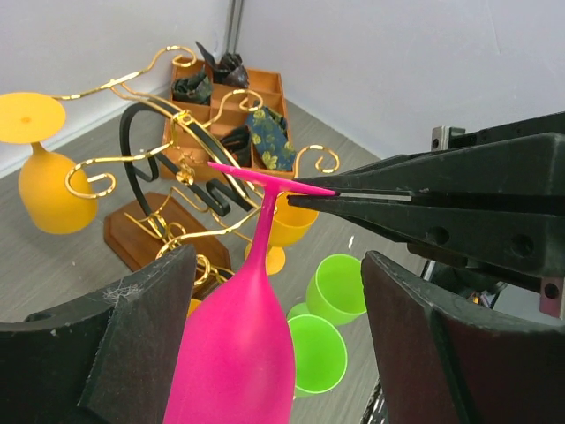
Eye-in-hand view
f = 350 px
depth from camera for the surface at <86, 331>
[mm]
66
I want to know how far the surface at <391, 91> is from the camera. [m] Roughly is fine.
0.81
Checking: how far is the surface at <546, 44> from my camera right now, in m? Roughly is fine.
0.61
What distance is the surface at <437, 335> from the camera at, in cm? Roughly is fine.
8
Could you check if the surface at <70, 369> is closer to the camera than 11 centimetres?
yes
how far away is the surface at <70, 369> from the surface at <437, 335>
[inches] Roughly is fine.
3
